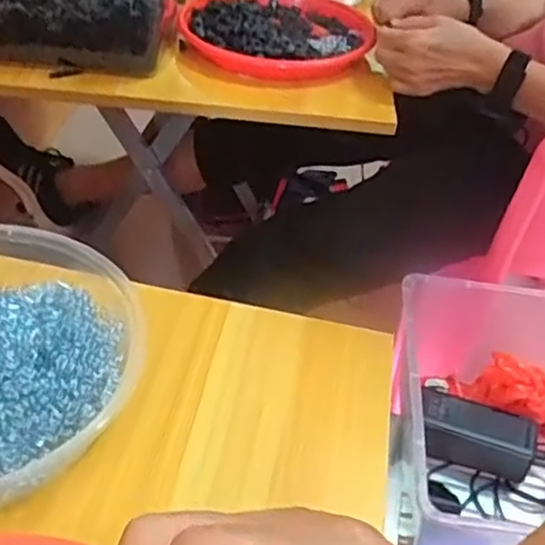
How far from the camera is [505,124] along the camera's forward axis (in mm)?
788

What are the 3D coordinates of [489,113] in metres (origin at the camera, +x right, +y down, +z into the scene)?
(0.237, -0.174, 0.777)

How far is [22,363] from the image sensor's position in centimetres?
36.3

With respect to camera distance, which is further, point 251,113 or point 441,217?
point 441,217

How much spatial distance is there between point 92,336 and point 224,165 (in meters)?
0.844

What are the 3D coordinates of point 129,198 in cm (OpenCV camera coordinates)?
(-25.9, -13.4, 126.9)

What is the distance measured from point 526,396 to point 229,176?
657 mm

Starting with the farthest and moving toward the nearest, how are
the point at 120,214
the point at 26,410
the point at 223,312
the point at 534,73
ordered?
the point at 120,214, the point at 534,73, the point at 223,312, the point at 26,410

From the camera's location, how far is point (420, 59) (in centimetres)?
73.3

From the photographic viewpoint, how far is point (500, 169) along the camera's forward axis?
86.2 cm

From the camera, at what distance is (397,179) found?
0.918 m

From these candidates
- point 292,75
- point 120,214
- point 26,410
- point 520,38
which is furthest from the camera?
point 120,214

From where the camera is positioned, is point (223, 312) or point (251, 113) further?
point (251, 113)

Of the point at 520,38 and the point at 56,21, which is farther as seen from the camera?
the point at 520,38

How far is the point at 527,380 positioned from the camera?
0.753 m

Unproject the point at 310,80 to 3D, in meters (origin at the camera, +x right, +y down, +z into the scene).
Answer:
(0.042, -0.214, 0.782)

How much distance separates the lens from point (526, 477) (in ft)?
2.504

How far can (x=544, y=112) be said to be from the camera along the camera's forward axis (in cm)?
72.2

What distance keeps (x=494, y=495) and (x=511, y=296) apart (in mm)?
214

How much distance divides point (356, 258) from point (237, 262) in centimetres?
14.6

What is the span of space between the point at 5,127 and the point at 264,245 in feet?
2.004

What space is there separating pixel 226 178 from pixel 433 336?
1.786 ft

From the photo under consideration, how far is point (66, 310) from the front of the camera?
0.384 meters
